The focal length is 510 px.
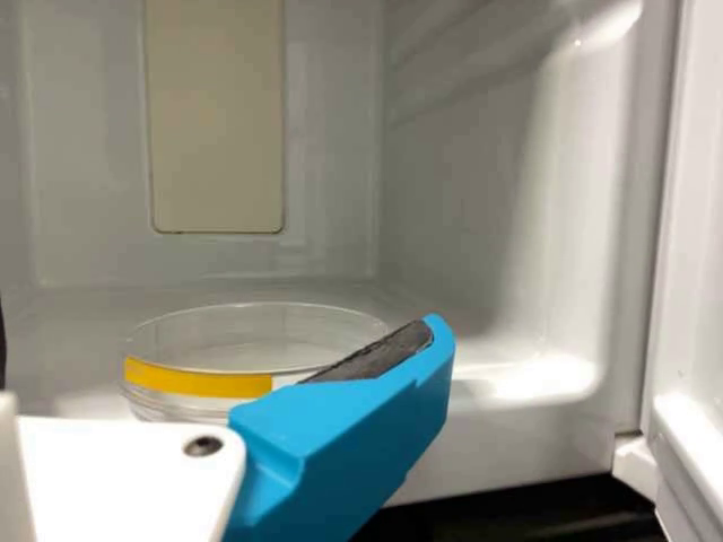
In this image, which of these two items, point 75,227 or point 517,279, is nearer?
point 517,279

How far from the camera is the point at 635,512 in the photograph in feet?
0.564

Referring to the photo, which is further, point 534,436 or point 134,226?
point 134,226

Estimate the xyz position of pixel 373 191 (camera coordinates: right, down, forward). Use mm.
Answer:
(9, -59, 382)

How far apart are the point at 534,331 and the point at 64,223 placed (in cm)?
30.3

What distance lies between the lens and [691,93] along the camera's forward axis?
14.6cm

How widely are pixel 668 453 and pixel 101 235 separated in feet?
1.109

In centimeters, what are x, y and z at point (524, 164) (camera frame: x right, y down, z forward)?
(6.7, -4.3, 20.9)

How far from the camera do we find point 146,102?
34.0cm

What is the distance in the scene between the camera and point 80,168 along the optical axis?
1.102 feet

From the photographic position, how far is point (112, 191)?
34.2 centimetres

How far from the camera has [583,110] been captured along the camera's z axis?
0.174 meters

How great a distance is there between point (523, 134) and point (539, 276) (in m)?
0.059

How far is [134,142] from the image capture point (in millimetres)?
340

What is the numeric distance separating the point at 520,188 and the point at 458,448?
0.110 meters

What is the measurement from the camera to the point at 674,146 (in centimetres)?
15.3

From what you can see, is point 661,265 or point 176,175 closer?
point 661,265

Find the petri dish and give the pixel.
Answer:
(198,378)
